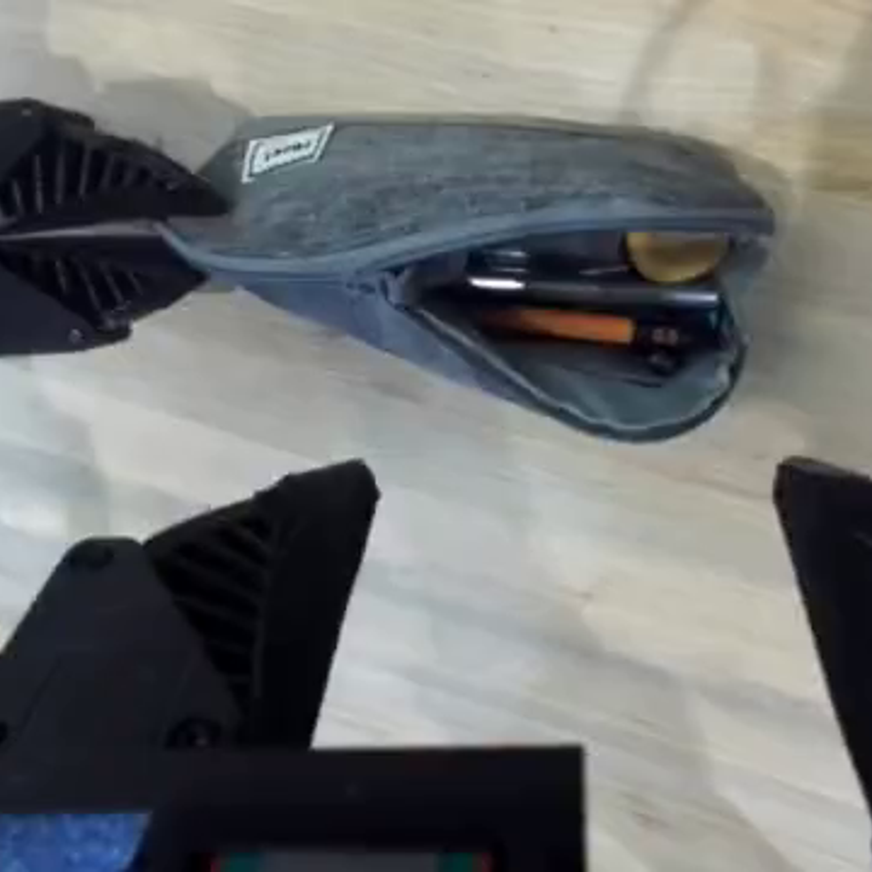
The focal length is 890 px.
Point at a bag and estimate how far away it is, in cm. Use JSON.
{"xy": [379, 202], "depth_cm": 29.6}
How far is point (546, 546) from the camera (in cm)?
42.7
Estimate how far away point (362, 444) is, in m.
0.428
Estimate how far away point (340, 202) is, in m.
0.303
